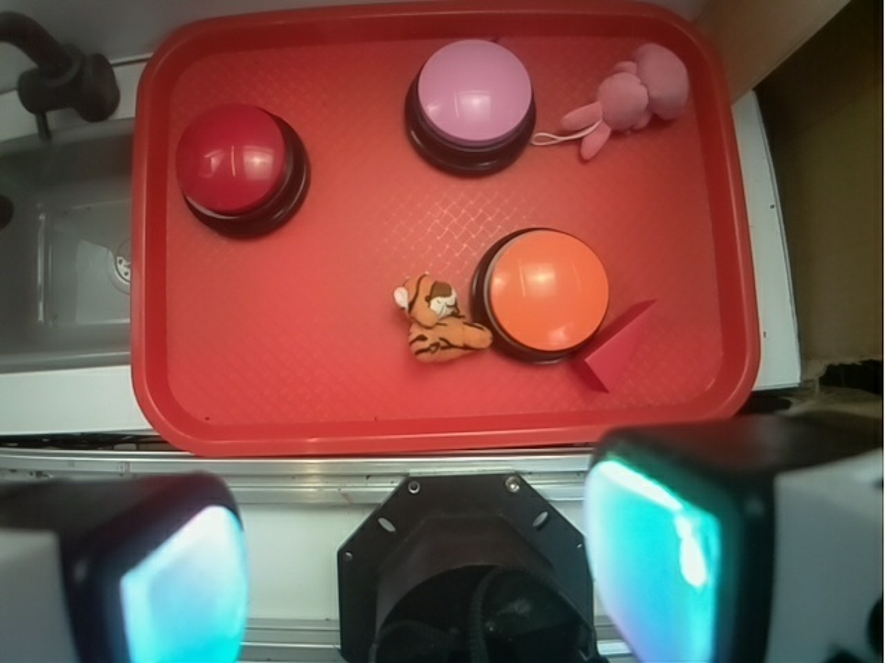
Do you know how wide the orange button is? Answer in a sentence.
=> The physical width of the orange button comes out to 7.3 centimeters.
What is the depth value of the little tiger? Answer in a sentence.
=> The little tiger sits 27.3 centimeters from the camera.
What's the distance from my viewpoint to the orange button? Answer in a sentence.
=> The camera is separated from the orange button by 27.0 centimeters.
